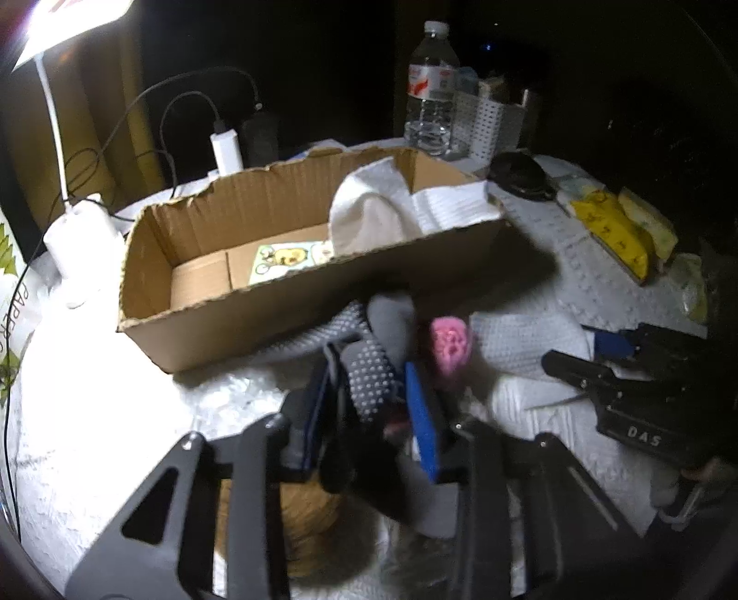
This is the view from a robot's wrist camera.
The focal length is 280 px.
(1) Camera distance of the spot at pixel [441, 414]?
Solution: In this image, the depth of the spot at pixel [441, 414] is roughly 8 cm.
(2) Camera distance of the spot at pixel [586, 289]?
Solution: In this image, the depth of the spot at pixel [586, 289] is roughly 23 cm.
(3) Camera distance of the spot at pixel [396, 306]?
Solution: In this image, the depth of the spot at pixel [396, 306] is roughly 14 cm.
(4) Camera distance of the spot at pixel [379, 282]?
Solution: In this image, the depth of the spot at pixel [379, 282] is roughly 16 cm.
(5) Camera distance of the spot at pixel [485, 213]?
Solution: In this image, the depth of the spot at pixel [485, 213] is roughly 19 cm.
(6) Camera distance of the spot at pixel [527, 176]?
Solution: In this image, the depth of the spot at pixel [527, 176] is roughly 31 cm.
